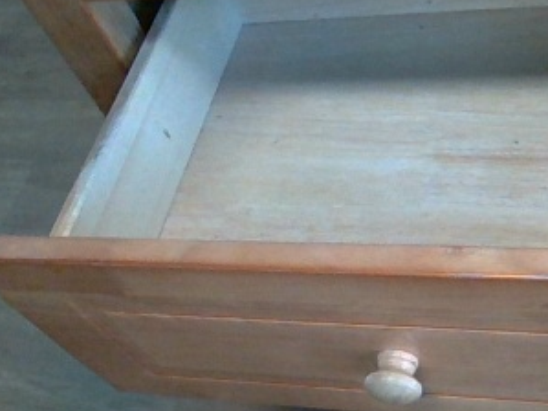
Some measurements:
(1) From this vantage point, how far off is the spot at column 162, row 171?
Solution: 45.7cm
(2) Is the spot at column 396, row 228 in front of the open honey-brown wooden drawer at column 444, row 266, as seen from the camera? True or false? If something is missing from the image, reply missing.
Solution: False
